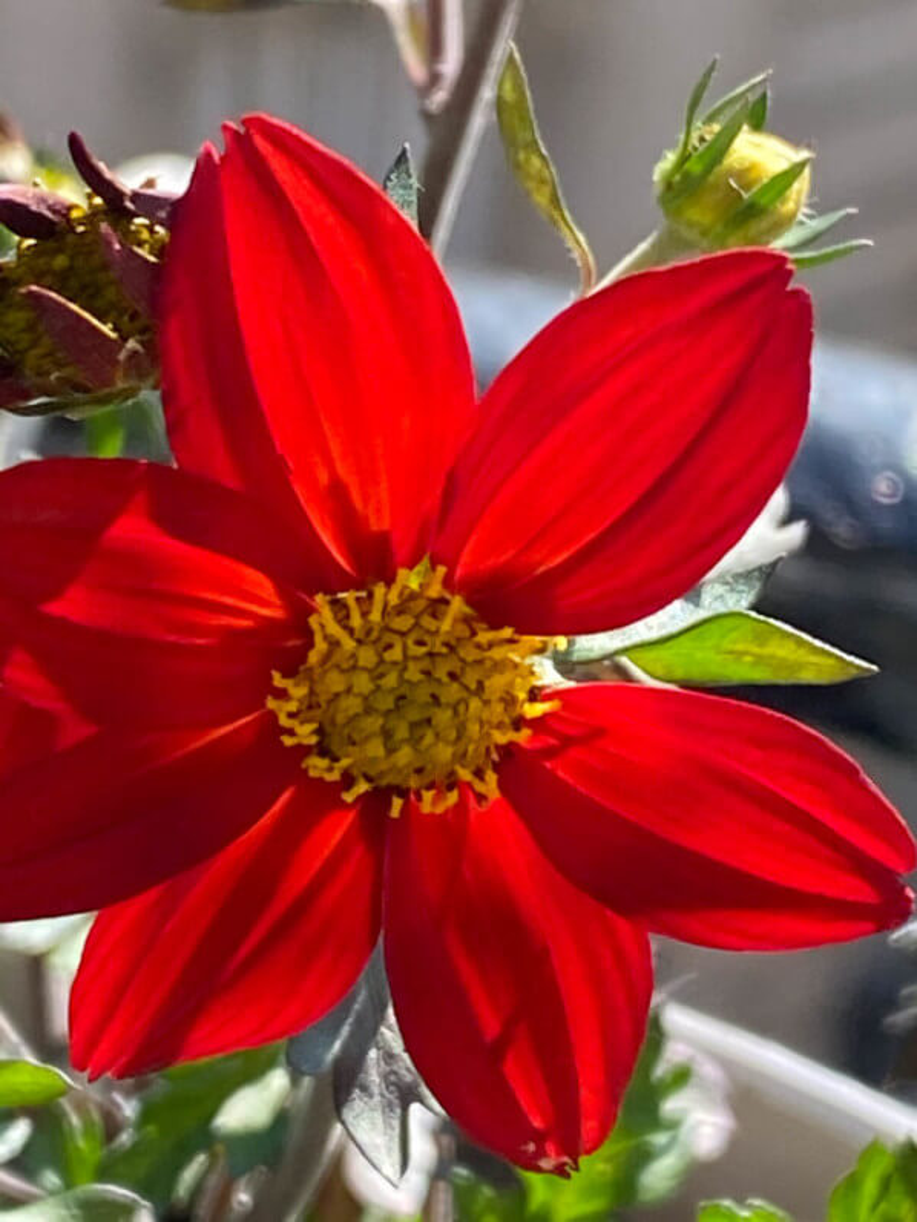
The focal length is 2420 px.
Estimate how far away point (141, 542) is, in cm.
13.8
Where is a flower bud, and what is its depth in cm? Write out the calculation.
Position in the image: (738, 190)
Edges: (664, 212), (808, 170)
Size in the image = √((808 − 664)² + (212 − 170)²) = 150 px
True size ≈ 1.0 cm
Distance from the camera = focal length × true size / size in the image = 2420 × 1.0 / 150 = 16.1 cm
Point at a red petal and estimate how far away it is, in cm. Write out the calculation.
Position in the image: (313, 345)
Edges: (235, 129), (391, 566)
Size in the image = √((391 − 235)² + (566 − 129)²) = 464 px
True size ≈ 2.6 cm
Distance from the camera = focal length × true size / size in the image = 2420 × 2.6 / 464 = 13.6 cm
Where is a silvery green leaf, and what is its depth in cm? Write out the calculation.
Position in the image: (367, 1069)
Edges: (351, 989), (394, 1182)
Size in the image = √((394 − 351)² + (1182 − 989)²) = 198 px
True size ≈ 1.3 cm
Distance from the camera = focal length × true size / size in the image = 2420 × 1.3 / 198 = 15.9 cm
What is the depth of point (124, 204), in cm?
14.5
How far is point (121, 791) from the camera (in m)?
0.144
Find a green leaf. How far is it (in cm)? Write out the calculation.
Position in the image: (746, 653)
Edges: (629, 650), (874, 669)
Size in the image = √((874 − 629)² + (669 − 650)²) = 246 px
True size ≈ 1.6 cm
Distance from the camera = focal length × true size / size in the image = 2420 × 1.6 / 246 = 15.7 cm
